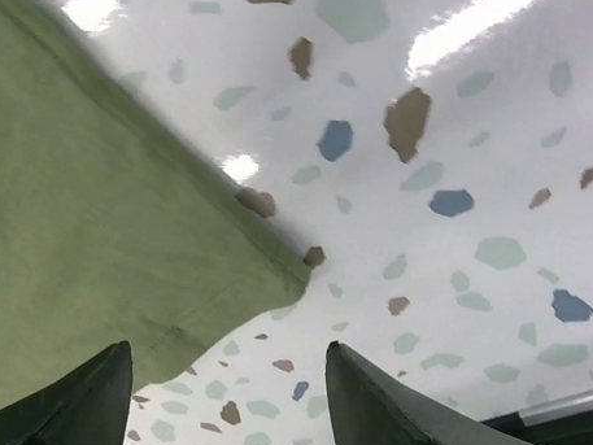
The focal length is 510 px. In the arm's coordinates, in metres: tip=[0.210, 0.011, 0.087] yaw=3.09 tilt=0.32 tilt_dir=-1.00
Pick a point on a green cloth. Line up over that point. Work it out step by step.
Green cloth: at (9, 223)
Where the gripper would land: (266, 223)
Error right in the image ≈ -0.122 m
Error up in the image ≈ -0.011 m
Image right, in the arm's axes = (cos(yaw), sin(yaw)) = (cos(3.09), sin(3.09)) = (-0.999, 0.052)
Image up, in the arm's axes = (-sin(yaw), cos(yaw)) = (-0.052, -0.999)
Move = error right × image right + error up × image up = -0.122 × (-0.999, 0.052) + (-0.011) × (-0.052, -0.999) = (0.122, 0.005) m
Goal = tip + move = (0.210, 0.011) + (0.122, 0.005) = (0.332, 0.016) m
Distance to move = √(0.122² + 0.005²) = 0.122 m
Already lined up (within 0.02 m)? 0.122 ≥ 0.02, so no
